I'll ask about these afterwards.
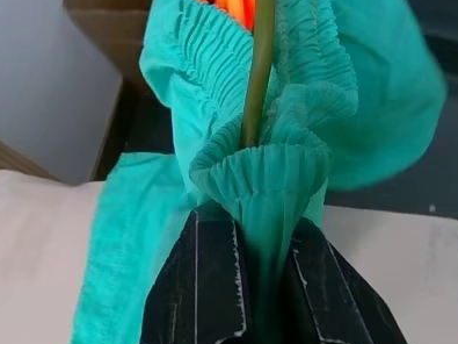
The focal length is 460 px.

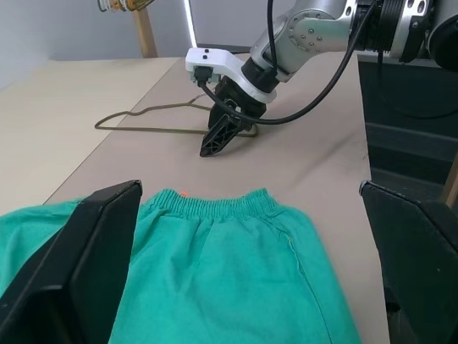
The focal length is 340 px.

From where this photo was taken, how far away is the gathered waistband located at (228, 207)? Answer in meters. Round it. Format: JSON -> {"value_m": 0.34}
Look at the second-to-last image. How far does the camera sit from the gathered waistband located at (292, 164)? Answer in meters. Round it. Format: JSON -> {"value_m": 0.07}
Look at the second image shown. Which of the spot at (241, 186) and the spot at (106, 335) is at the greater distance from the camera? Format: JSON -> {"value": "spot at (241, 186)"}
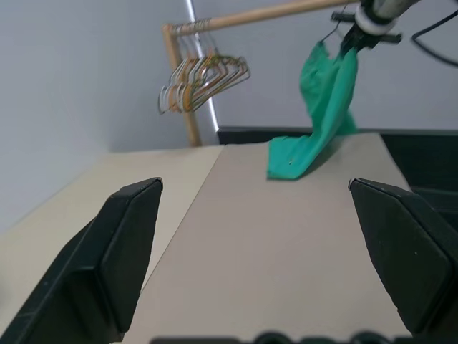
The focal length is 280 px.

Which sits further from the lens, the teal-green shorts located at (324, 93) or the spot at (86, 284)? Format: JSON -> {"value": "teal-green shorts located at (324, 93)"}
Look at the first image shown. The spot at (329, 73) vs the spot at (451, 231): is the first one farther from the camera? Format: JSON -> {"value": false}
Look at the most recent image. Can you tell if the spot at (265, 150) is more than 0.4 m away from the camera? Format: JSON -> {"value": true}
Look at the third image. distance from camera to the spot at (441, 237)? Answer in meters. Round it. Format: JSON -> {"value_m": 0.06}
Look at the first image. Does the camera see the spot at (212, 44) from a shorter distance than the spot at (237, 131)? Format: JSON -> {"value": false}
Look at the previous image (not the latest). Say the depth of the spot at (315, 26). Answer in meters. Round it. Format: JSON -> {"value_m": 0.33}
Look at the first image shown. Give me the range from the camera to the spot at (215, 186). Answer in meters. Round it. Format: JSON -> {"value_m": 0.08}
